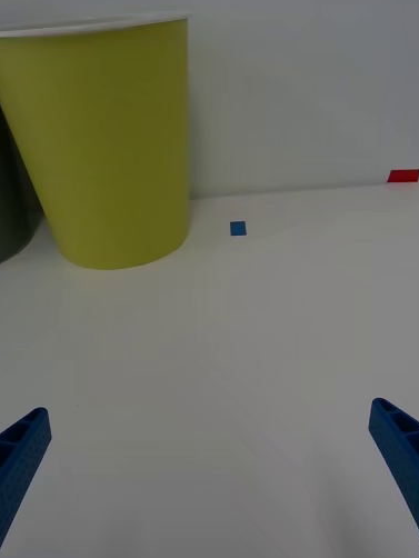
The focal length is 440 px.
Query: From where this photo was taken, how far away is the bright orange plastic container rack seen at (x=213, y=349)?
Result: not visible
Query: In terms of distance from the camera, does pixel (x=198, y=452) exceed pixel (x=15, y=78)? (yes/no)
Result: no
